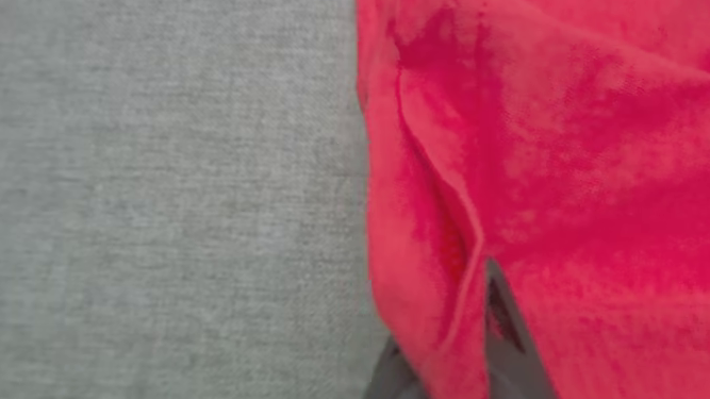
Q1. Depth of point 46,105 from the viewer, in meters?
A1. 0.142

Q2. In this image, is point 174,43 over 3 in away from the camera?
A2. yes

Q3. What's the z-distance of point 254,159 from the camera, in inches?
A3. 5.0

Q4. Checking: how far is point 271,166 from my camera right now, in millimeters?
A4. 126

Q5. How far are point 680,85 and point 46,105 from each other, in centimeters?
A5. 14.7

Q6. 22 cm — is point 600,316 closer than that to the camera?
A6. yes

